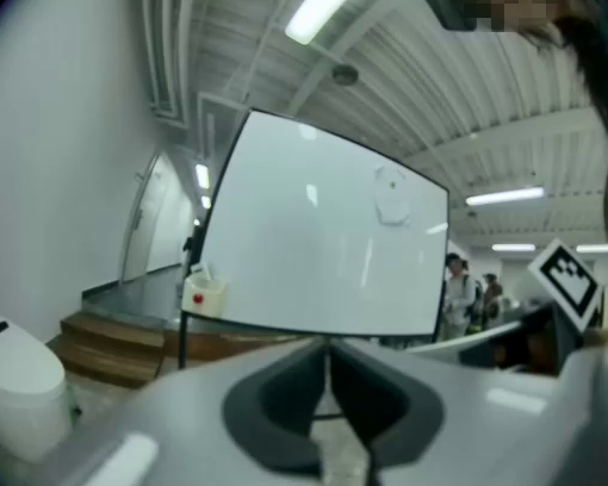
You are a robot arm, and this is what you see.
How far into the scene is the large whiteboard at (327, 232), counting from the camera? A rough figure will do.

29 inches

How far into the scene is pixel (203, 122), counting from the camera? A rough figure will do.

83 inches

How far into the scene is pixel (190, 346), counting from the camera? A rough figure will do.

56 inches

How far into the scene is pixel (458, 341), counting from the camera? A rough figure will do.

3 inches

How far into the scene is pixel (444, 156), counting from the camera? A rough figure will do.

71 inches

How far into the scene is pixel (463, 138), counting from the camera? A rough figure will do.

60 inches

